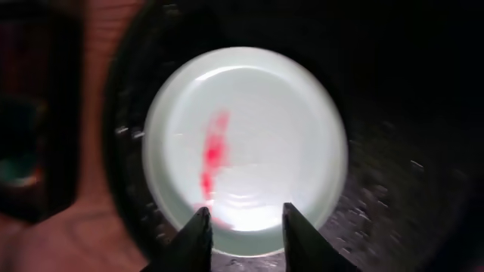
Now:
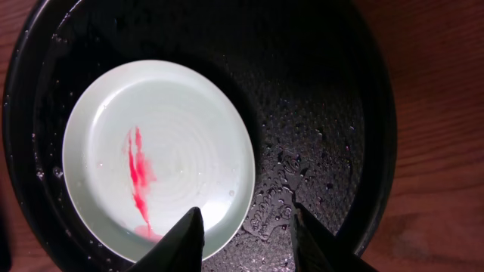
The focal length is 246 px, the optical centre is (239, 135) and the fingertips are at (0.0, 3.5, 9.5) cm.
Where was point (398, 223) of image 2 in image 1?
out of view
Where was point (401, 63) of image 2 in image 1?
out of view
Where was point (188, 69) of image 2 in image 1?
[300, 70]
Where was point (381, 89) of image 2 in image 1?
out of view
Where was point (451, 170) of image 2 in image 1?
out of view
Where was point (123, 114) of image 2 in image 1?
[215, 94]
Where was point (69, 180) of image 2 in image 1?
[147, 142]
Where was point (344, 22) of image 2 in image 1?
out of view
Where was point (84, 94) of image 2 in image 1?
[187, 66]
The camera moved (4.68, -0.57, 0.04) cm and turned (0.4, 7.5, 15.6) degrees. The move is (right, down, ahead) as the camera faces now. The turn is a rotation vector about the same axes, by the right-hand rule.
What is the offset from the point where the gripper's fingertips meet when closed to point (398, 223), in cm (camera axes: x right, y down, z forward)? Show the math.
Same point in image 1: out of view, so can't triangulate
Estimated depth ≈ 19.9 cm
Right of the camera ≈ 13.0 cm
Down from the camera ≈ 7.2 cm
From the fingertips = (right, down, depth) - fingertips = (13.0, 7.2, 19.9) - (0.0, 3.5, 9.5) = (13.0, 3.7, 10.4) cm
Between the fingers? no
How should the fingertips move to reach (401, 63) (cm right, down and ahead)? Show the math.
Same point in image 1: out of view, so can't triangulate
Estimated depth ≈ 18.9 cm
Right of the camera ≈ 12.6 cm
Down from the camera ≈ -5.6 cm
From the fingertips = (right, down, depth) - fingertips = (12.6, -5.6, 18.9) - (0.0, 3.5, 9.5) = (12.6, -9.1, 9.4) cm
Between the fingers? no
